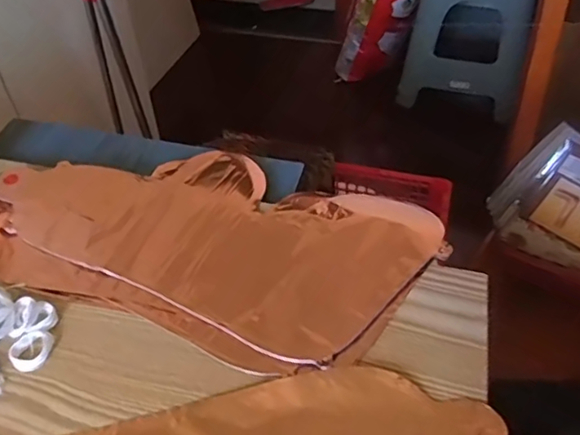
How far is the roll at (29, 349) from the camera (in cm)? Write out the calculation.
Edges: (8, 350), (51, 350)
Physical span ≈ 3.6 cm
Span in the image = 51 - 8 = 43 px
Focal length ≈ 550 px
Distance = focal length × physical span / span in the image = 550 × 3.6 / 43 = 46.0 cm
